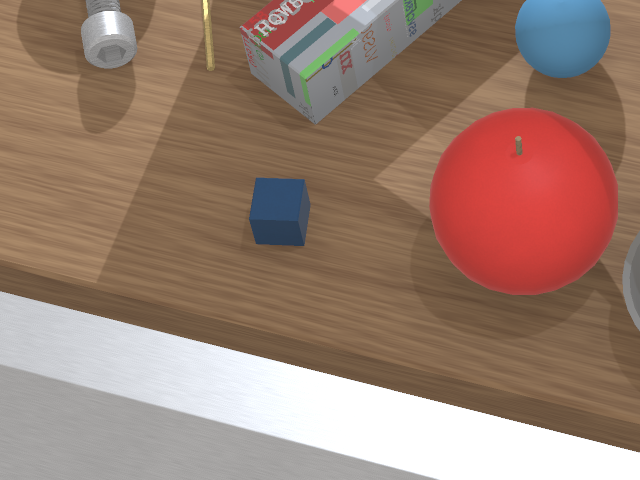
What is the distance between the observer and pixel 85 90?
1.038 m

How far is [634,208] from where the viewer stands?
0.966 meters

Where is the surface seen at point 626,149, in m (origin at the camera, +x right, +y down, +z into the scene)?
(0.136, -0.040, 0.983)

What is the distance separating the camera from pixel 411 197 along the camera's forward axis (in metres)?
0.983

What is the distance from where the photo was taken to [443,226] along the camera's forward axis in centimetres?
91.6

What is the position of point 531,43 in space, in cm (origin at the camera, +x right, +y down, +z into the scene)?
(9.4, -8.7, 98.2)

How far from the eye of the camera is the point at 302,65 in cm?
98.4

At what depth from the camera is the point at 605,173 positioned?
911 millimetres

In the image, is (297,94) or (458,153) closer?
(458,153)

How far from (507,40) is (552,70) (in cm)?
4.3

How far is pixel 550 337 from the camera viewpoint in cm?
93.7

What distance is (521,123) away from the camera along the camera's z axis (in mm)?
911

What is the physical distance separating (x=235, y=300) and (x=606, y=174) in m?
0.173

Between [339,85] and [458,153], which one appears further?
[339,85]

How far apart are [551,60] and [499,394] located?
0.155 metres

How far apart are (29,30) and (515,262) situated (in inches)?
11.54
